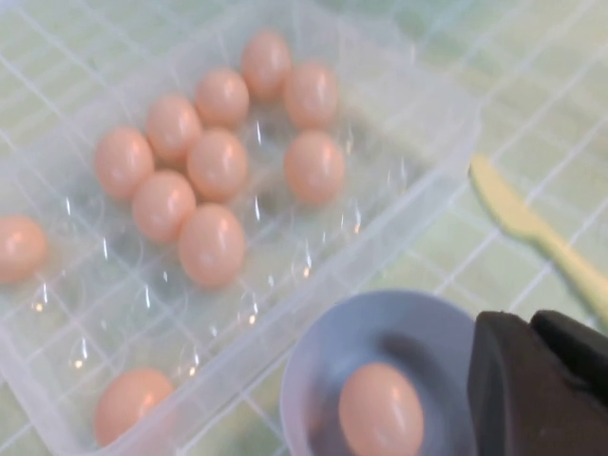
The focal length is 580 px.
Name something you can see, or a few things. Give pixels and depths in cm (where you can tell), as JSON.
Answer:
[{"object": "bowl", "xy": [381, 318], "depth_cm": 33.8}, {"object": "egg box", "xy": [419, 180]}]

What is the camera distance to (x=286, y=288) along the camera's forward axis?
0.392 meters

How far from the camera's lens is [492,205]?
417 millimetres

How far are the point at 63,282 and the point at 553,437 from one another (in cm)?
40.0

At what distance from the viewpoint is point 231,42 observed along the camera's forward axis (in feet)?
1.718

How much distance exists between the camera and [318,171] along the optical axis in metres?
0.397

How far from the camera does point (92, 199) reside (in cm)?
45.2

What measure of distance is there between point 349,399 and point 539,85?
0.325m

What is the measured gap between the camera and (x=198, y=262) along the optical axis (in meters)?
0.367

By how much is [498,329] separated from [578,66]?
1.516ft

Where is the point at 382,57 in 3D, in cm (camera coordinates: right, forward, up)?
(6.5, 49.4, 15.0)

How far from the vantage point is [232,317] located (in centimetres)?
38.3

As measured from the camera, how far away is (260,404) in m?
0.348

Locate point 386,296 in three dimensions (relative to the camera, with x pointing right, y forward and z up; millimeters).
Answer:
(46, 328, -36)

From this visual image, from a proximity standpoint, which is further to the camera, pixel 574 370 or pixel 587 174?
pixel 587 174

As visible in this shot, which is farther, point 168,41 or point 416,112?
point 168,41

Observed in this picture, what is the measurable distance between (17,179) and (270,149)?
0.634 feet

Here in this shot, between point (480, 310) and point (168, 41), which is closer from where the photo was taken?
point (480, 310)
